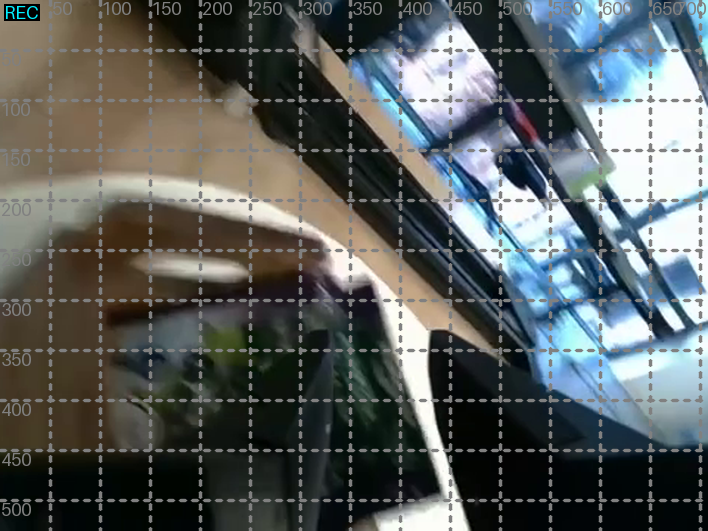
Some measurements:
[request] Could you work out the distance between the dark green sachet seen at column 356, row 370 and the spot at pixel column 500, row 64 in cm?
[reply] Approximately 58.6 centimetres.
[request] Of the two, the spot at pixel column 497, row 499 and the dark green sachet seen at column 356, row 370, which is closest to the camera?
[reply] The spot at pixel column 497, row 499 is closest.
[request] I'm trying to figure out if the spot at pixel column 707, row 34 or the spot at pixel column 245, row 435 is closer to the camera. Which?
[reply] Going with the spot at pixel column 245, row 435.
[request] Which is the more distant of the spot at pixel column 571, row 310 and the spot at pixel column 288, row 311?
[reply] It would be the spot at pixel column 571, row 310.
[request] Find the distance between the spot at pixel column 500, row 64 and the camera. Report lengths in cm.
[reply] 60.8 centimetres or so.
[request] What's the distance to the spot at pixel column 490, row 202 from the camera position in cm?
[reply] 342.2 centimetres or so.
